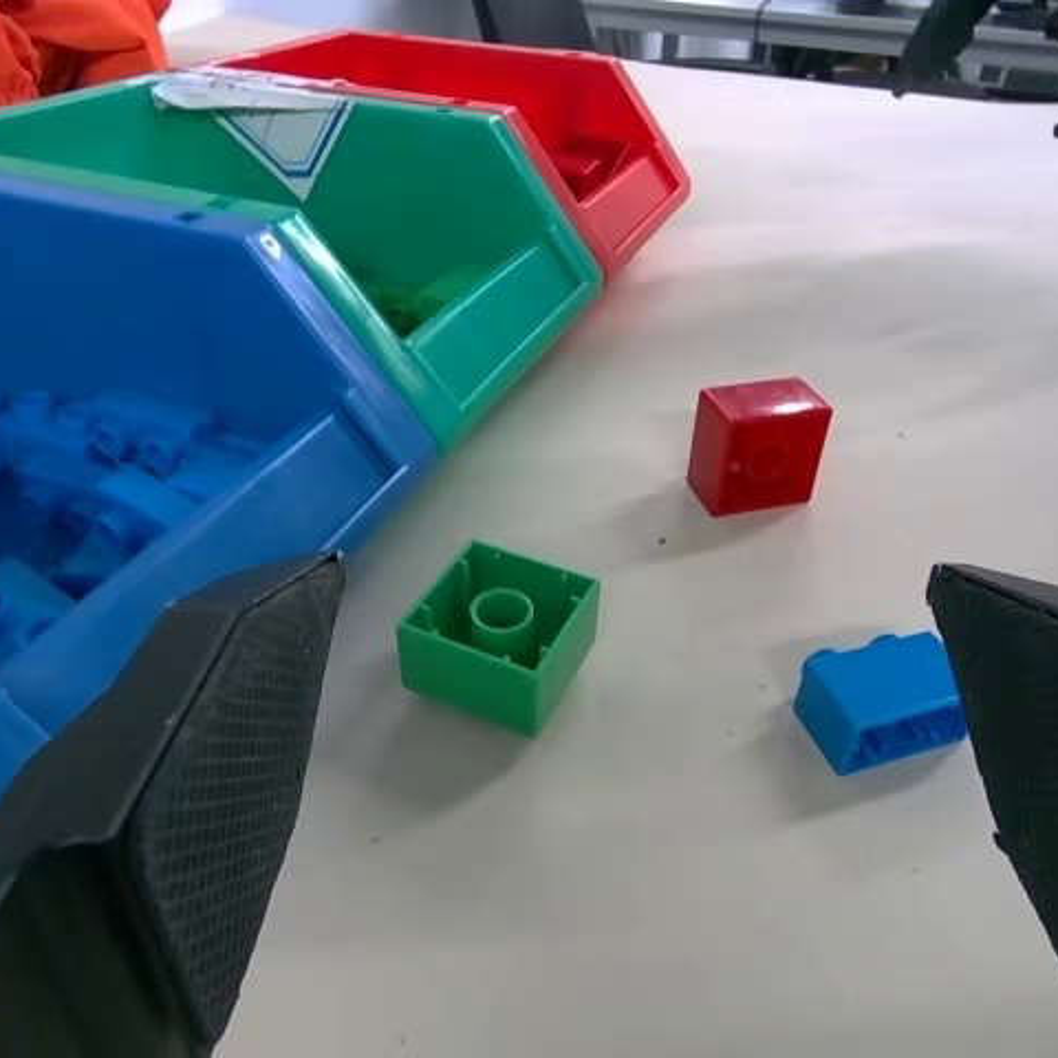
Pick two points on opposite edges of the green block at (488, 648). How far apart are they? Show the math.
Real size ≈ 3.5 cm
Opposite edges: (465, 707), (525, 558)
Apparent size = √((525 - 465)² + (707 - 558)²) = 161 px
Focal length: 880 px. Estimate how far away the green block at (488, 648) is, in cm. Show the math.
Distance = focal length × real size / apparent size = 880 × 3.5 / 161 = 19.1 cm
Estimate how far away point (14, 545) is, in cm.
21.4
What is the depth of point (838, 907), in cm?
15.5
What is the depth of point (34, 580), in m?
0.189
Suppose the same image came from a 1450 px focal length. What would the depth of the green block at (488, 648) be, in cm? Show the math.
Distance = focal length × real size / apparent size = 1450 × 3.5 / 161 = 31.5 cm
